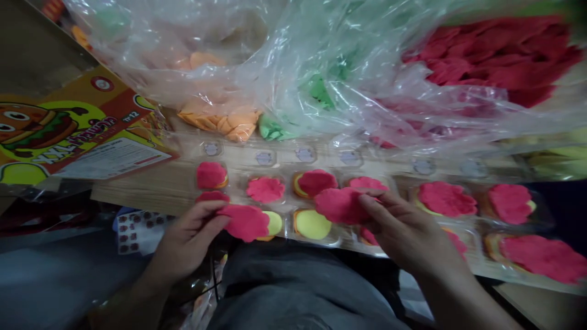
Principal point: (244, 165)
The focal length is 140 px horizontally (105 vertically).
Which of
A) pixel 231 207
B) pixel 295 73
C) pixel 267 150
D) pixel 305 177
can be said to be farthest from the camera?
pixel 267 150

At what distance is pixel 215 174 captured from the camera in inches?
11.26

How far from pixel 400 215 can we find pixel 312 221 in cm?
11.9

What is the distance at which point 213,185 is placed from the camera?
0.284 metres

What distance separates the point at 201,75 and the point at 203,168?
8.91 inches

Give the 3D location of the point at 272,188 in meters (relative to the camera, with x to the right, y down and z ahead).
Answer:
(0.051, 0.056, 0.262)

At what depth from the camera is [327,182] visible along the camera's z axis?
257mm

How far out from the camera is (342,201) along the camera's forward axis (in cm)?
19.2

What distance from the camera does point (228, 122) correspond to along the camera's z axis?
11.77 inches

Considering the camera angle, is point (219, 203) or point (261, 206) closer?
point (219, 203)

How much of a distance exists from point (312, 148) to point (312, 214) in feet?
0.567

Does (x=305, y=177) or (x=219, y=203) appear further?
(x=305, y=177)

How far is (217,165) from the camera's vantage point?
28.8 cm

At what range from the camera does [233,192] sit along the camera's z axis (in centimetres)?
28.8

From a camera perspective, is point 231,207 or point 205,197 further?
point 205,197

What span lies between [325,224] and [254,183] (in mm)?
154

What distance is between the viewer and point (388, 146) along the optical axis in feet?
0.952

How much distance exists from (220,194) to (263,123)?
0.211 m

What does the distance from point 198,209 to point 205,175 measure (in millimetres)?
136

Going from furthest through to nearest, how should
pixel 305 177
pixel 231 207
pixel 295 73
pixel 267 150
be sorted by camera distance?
pixel 267 150
pixel 305 177
pixel 295 73
pixel 231 207

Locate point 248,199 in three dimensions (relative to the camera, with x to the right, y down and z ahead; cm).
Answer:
(0.7, 8.7, 27.0)

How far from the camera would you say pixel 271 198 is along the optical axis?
0.850ft

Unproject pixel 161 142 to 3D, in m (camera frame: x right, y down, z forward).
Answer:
(-0.153, -0.056, 0.265)
